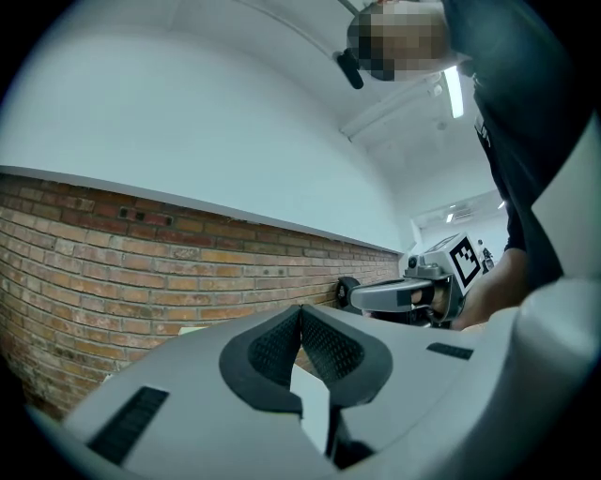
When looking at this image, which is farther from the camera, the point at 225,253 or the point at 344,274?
the point at 344,274

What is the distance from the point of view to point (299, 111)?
3.105 feet

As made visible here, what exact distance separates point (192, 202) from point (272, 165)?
412 millimetres

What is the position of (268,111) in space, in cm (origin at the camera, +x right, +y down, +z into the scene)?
(-20.0, -81.0, 71.0)

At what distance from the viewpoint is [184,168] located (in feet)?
1.262

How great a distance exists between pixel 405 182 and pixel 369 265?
2.206 metres

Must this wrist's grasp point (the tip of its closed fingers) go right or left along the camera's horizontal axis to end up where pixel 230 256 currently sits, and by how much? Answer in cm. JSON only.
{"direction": "left", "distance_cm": 30.9}

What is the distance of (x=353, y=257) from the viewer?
124.2cm

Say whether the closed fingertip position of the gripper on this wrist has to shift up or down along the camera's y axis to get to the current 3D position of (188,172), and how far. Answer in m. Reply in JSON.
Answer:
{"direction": "up", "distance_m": 0.281}

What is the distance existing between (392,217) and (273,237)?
211.7 centimetres

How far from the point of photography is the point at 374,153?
2.127 m

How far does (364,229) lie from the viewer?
1.196 meters

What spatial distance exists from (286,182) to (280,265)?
1.427 feet

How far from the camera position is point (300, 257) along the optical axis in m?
0.833

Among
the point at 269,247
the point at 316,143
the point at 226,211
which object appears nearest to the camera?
the point at 226,211

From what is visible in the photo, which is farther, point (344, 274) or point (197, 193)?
point (344, 274)

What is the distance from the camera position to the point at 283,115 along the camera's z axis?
2.617 feet

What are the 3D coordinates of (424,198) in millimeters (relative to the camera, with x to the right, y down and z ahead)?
(2341, -748, 2092)

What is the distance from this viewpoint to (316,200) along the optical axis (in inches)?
32.35

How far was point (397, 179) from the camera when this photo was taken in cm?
249.7

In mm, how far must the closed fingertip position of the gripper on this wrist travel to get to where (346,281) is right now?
826

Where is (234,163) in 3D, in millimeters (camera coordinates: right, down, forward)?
(-271, -310, 519)

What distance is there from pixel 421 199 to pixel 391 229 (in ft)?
3.854

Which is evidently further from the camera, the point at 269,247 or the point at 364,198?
the point at 364,198

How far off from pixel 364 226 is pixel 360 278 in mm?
496

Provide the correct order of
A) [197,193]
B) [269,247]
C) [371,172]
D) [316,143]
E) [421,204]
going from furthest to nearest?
1. [421,204]
2. [371,172]
3. [316,143]
4. [269,247]
5. [197,193]

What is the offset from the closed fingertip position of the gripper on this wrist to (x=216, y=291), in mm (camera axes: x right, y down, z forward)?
(-347, 163, 400)
